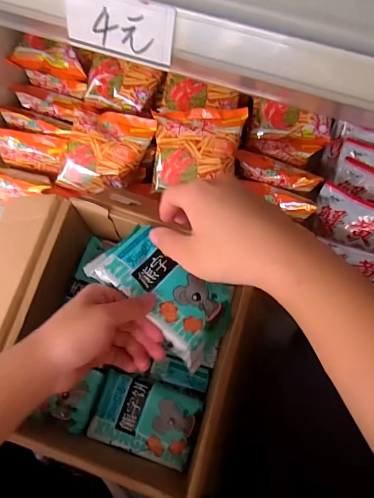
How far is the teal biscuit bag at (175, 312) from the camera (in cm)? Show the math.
Endpoints: (97, 256), (213, 364)
Physical size ≈ 17.1 cm
Size in pixels = √((213 - 97)² + (364 - 256)²) = 158 px
Focal length ≈ 380 px
Distance from the camera = focal length · physical size / size in pixels = 380 · 17.1 / 158 = 41.1 cm
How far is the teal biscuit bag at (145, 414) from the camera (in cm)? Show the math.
Endpoints: (98, 400), (195, 435)
Physical size ≈ 13.7 cm
Size in pixels = √((195 - 98)² + (435 - 400)²) = 103 px
Distance from the camera = focal length · physical size / size in pixels = 380 · 13.7 / 103 = 50.5 cm
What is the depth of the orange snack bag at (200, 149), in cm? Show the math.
Endpoints: (152, 114), (247, 114)
Physical size ≈ 14.6 cm
Size in pixels = 247 - 152 = 95 px
Distance from the camera = focal length · physical size / size in pixels = 380 · 14.6 / 95 = 58.4 cm
